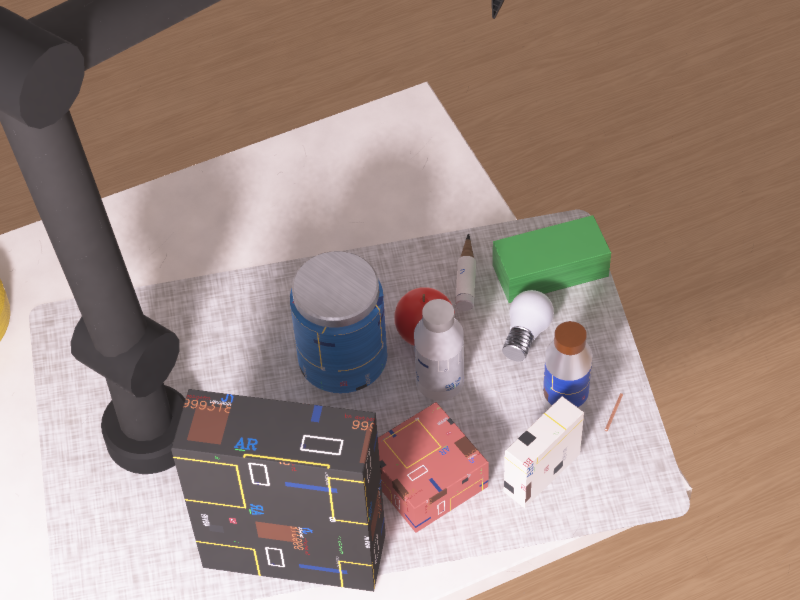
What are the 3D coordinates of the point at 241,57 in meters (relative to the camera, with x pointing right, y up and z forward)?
(-0.261, 0.400, 2.840)

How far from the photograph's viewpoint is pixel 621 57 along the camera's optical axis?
2.812 meters

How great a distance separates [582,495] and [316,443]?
12.76 inches

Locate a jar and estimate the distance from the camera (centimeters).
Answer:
(339, 322), 161.3 centimeters

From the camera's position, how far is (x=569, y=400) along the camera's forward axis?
5.444ft

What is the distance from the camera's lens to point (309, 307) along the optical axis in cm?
161.8

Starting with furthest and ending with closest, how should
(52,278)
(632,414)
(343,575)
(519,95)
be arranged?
(519,95) → (52,278) → (632,414) → (343,575)

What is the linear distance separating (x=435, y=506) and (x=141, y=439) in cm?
28.8

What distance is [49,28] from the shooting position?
1.238 meters

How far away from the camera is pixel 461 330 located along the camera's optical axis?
1647 millimetres

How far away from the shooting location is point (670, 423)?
2393 mm

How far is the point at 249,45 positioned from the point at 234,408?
150.0cm

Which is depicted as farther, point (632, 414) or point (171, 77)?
point (171, 77)

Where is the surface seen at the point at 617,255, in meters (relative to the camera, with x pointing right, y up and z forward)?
(0.324, 0.066, 2.571)

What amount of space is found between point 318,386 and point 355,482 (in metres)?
0.293

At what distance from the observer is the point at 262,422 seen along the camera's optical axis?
1442 mm

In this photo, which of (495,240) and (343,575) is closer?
(343,575)

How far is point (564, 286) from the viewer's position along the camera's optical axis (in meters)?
1.775
